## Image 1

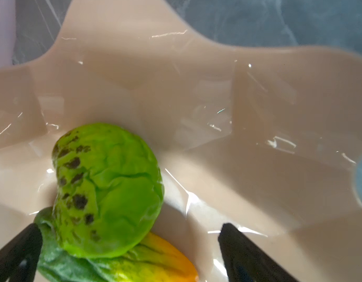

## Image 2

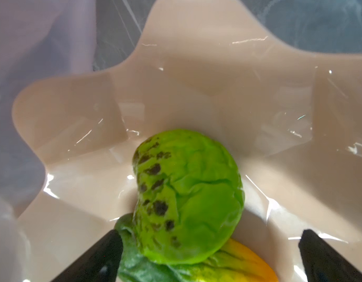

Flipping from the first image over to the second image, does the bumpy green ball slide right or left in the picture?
Right.
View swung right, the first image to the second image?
No.
